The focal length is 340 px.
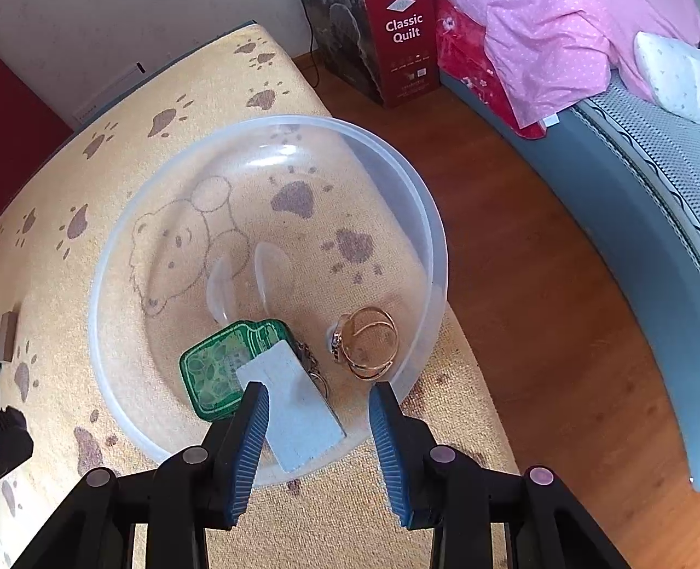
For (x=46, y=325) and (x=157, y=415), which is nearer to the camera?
(x=157, y=415)

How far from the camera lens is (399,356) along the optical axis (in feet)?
0.516

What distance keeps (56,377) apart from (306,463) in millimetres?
255

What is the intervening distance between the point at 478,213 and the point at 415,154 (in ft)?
1.012

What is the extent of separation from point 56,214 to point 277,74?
0.306 meters

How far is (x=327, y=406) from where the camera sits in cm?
13.2

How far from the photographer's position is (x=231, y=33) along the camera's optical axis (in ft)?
1.189

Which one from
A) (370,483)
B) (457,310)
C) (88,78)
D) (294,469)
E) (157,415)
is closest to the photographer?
(294,469)

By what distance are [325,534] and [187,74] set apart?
0.482 meters

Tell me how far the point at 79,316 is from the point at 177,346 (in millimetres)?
125

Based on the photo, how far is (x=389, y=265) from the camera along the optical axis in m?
0.190

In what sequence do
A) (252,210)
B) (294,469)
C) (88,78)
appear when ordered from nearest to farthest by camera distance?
(294,469), (252,210), (88,78)

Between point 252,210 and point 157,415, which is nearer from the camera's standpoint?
point 157,415

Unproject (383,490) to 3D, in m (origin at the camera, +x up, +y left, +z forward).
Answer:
(-0.103, -0.019, 0.146)

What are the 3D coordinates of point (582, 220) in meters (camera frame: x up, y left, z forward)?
(0.203, -0.715, 0.846)

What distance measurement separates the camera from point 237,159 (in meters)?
0.238

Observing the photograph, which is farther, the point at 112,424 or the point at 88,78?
the point at 88,78

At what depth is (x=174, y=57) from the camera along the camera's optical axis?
3.626 feet

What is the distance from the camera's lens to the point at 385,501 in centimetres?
14.4

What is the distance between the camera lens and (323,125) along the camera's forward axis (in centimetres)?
19.6

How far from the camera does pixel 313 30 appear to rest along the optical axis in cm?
118.1

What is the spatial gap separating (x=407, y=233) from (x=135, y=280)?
200mm

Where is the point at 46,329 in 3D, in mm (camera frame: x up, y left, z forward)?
(-39, 293, 226)
